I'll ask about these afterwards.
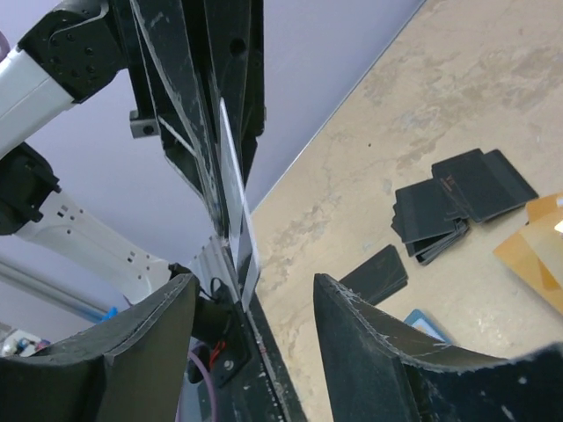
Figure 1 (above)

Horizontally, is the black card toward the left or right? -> right
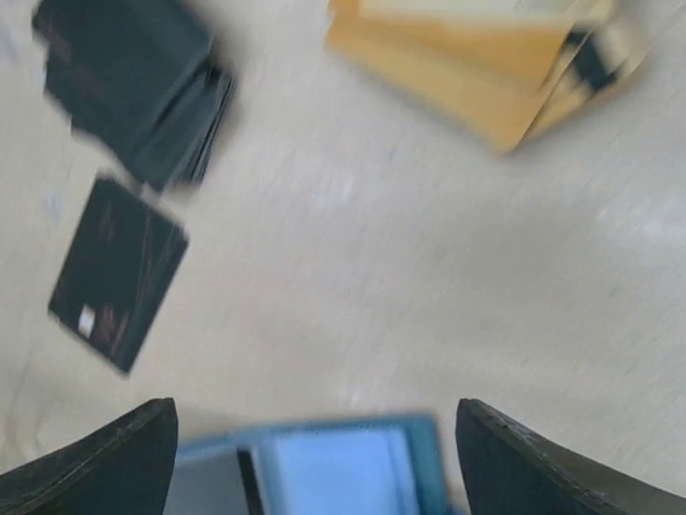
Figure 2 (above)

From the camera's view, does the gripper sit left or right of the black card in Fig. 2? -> right
